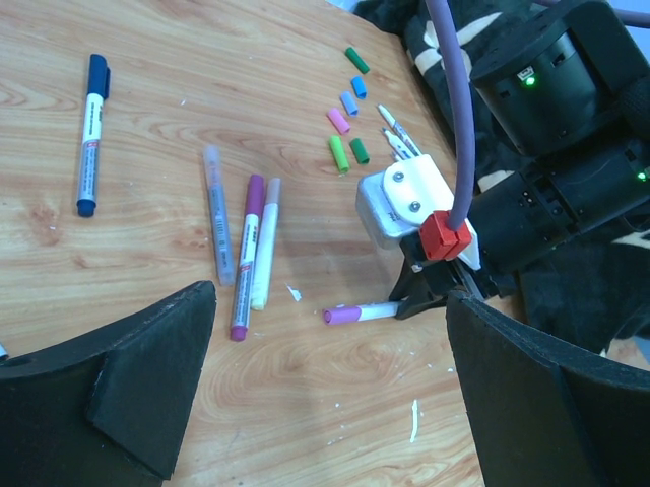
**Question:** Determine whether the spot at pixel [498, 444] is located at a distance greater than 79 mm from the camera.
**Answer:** Yes.

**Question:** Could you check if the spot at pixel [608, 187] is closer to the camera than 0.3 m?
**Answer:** Yes.

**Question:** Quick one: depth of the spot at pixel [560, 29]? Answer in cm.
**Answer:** 19.0 cm.

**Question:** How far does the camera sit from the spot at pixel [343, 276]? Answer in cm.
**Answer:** 34.6 cm.

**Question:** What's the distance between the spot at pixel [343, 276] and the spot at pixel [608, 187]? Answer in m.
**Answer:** 0.201 m.

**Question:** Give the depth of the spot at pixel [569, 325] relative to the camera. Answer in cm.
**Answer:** 41.3 cm.

